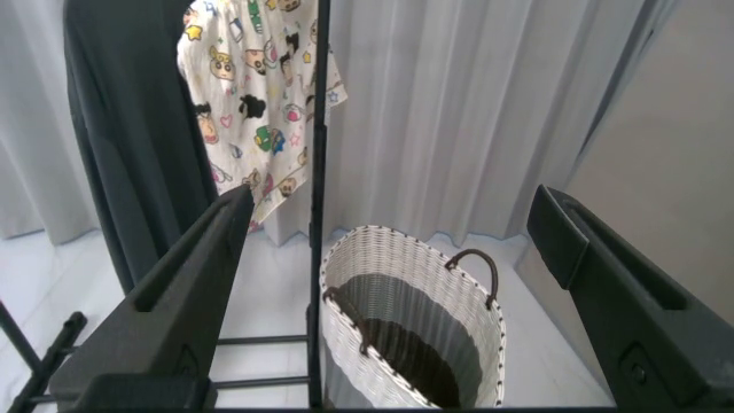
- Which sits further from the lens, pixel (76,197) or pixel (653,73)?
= pixel (76,197)
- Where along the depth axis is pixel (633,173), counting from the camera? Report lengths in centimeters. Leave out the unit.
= 113.2
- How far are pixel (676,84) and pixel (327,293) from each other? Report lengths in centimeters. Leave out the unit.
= 111.7
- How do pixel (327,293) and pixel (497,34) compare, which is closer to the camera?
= pixel (327,293)
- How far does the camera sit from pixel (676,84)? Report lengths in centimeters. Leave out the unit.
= 102.2
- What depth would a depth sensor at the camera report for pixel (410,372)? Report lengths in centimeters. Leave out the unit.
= 101.1
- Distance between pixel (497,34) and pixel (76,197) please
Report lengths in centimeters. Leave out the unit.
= 162.4
